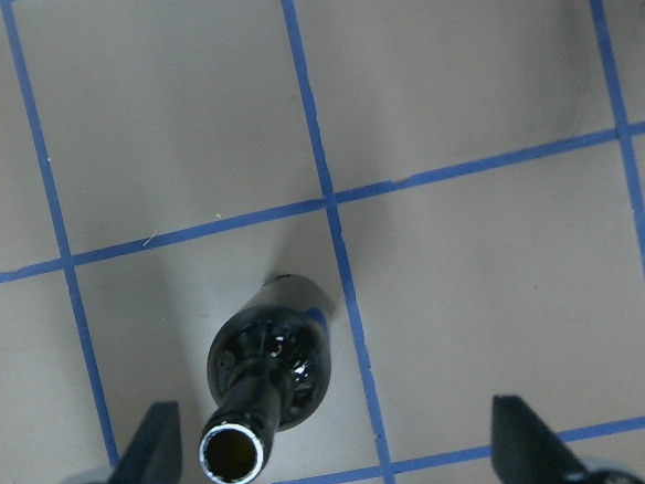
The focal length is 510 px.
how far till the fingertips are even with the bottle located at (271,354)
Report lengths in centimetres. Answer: Approximately 12.8 centimeters.
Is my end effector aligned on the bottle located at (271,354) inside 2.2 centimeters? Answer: No
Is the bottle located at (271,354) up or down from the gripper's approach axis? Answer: Down.
